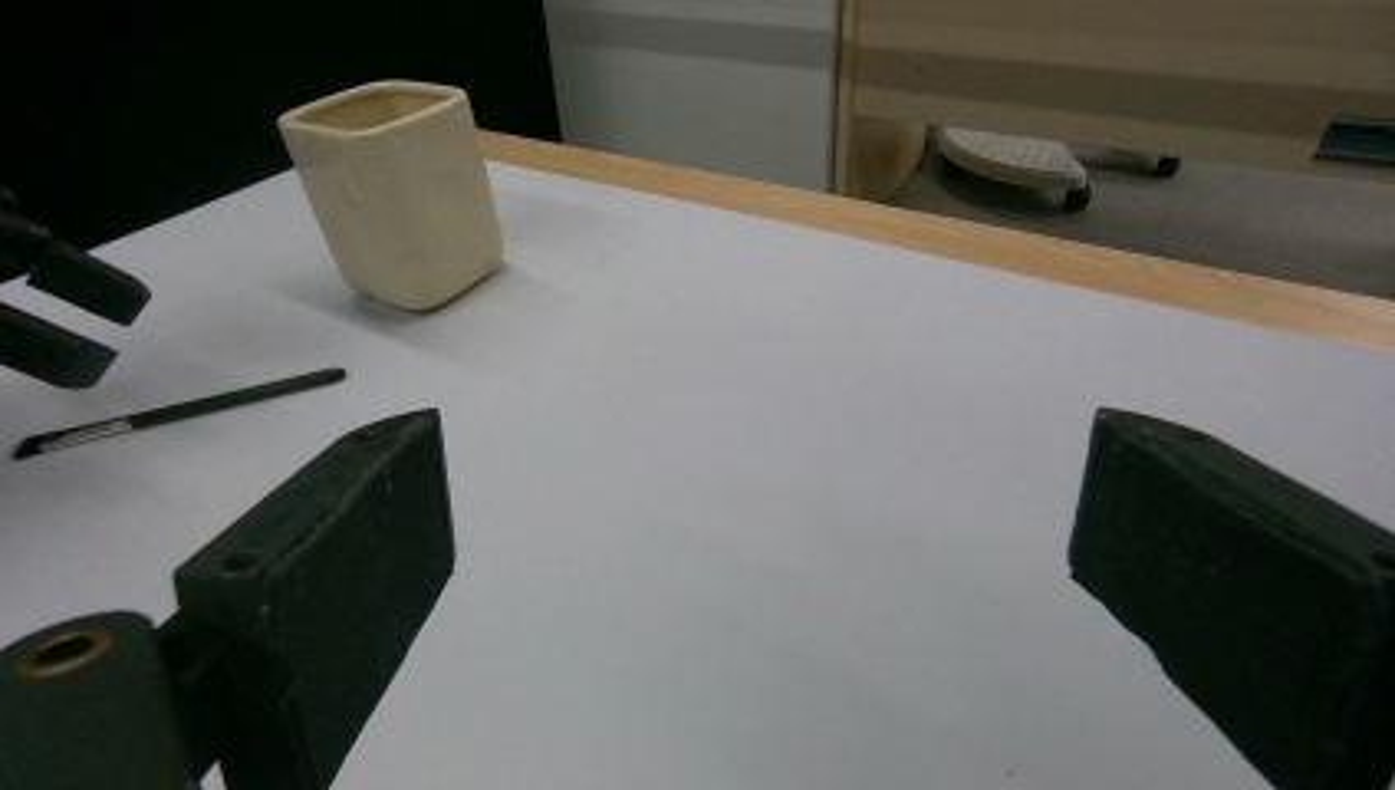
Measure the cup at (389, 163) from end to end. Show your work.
Actual size: about 13.2 cm
Endpoints: (364, 88), (436, 303)
Size in pixels = sqrt((436 - 364)^2 + (303 - 88)^2) = 227 px
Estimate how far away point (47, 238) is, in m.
0.306
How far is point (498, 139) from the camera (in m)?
0.702
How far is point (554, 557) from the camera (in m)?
0.271
